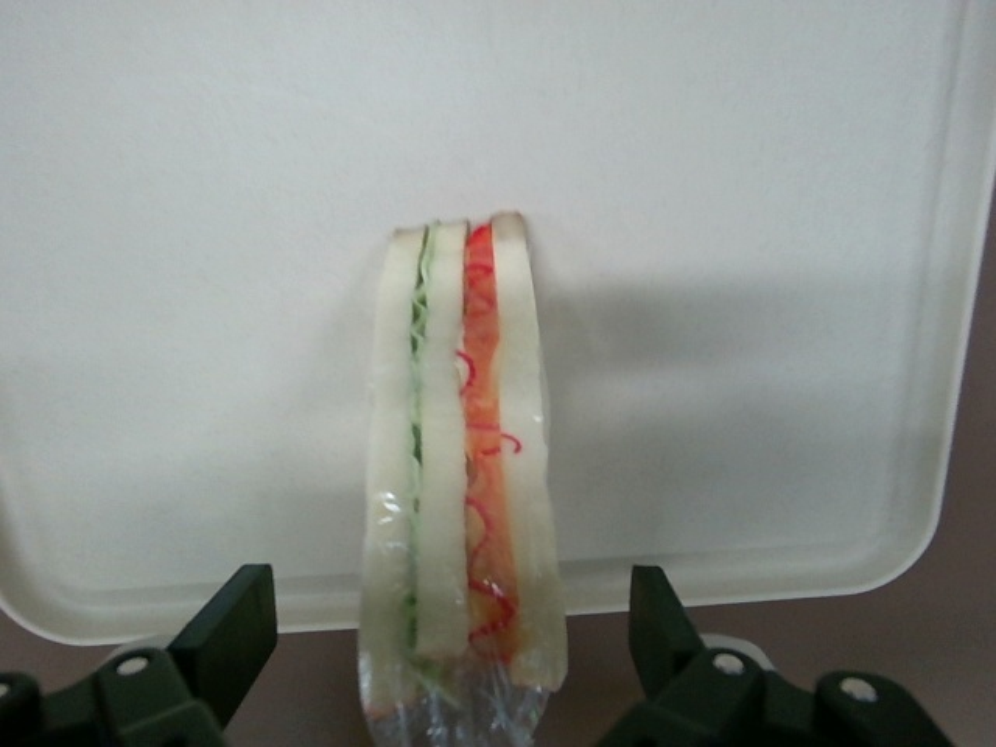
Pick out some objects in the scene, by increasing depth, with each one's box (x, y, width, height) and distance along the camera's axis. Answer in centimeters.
1. wrapped sandwich: [358, 213, 208, 532], 14.2 cm
2. white tray: [0, 0, 996, 643], 21.8 cm

